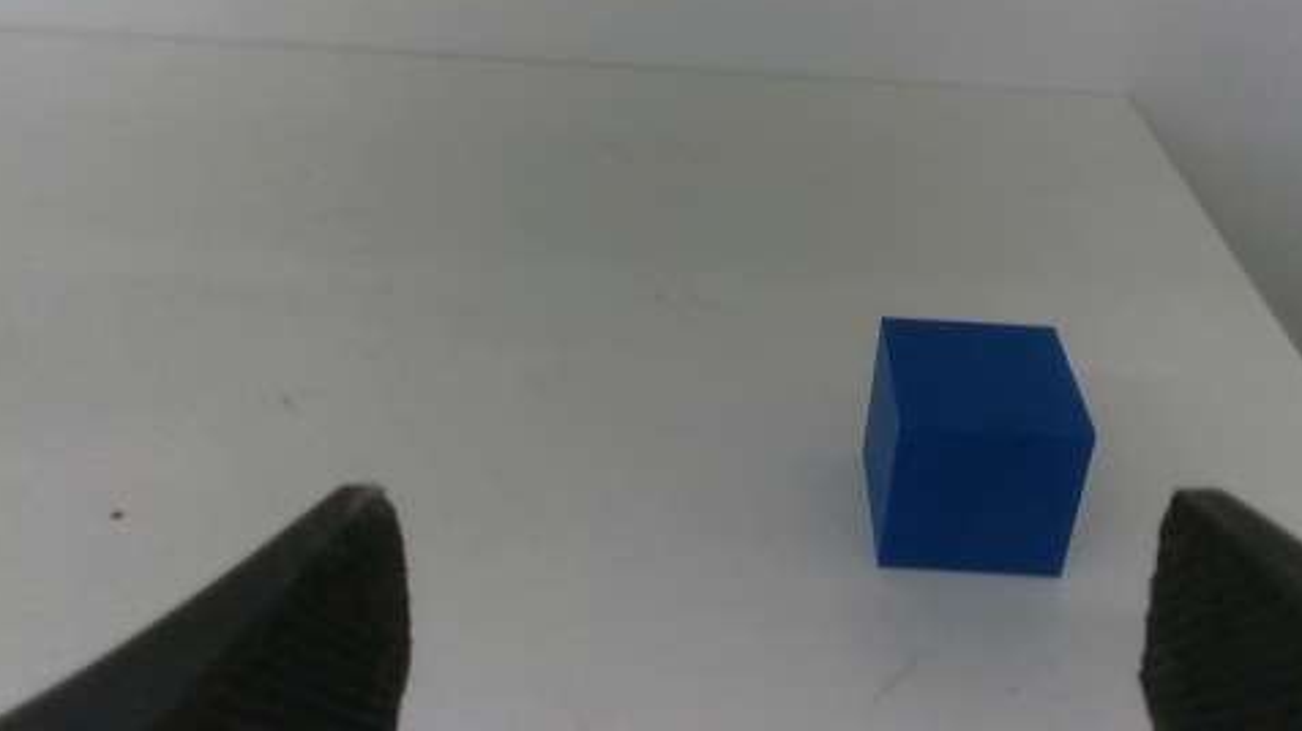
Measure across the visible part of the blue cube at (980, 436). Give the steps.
Actual span ≈ 7.0 cm
Edges: (973, 570), (987, 322)
Apparent span = sqrt((987 - 973)^2 + (570 - 322)^2) = 248 px
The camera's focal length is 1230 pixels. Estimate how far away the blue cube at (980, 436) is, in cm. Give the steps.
Distance = focal length * actual span / apparent span = 1230 * 7.0 / 248 = 34.7 cm
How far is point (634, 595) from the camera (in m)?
0.332
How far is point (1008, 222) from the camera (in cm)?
53.2
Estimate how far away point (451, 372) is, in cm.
40.9
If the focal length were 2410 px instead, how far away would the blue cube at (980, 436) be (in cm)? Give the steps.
Distance = focal length * actual span / apparent span = 2410 * 7.0 / 248 = 68.0 cm
